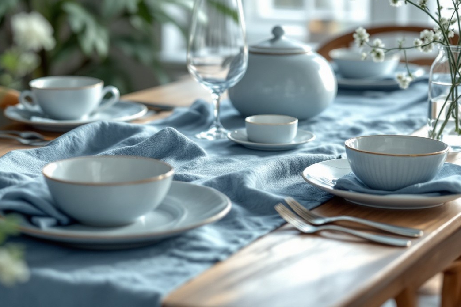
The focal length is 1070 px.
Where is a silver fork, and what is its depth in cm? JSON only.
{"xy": [338, 229], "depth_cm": 121.4}
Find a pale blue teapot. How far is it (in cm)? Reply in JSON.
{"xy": [284, 80], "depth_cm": 180.0}
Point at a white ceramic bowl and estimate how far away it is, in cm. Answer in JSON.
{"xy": [108, 187], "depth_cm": 112.6}
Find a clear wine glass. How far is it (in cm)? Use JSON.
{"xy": [217, 48], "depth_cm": 164.3}
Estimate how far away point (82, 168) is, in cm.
123.0
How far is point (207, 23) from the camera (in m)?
1.623
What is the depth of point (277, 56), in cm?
182.1
